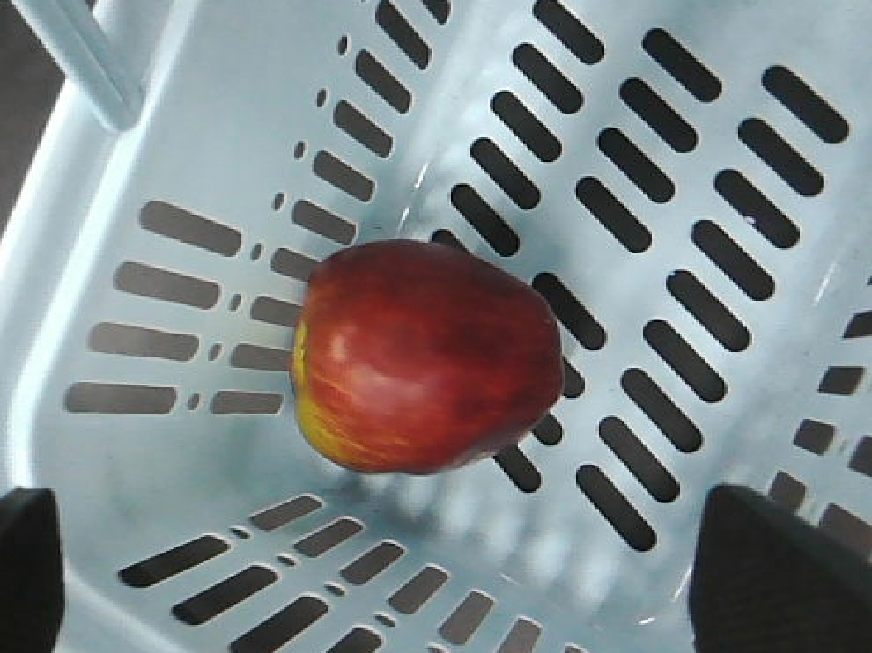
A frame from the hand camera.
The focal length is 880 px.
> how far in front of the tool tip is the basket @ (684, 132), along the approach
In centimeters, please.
21.0
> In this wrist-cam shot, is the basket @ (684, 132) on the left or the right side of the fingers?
right
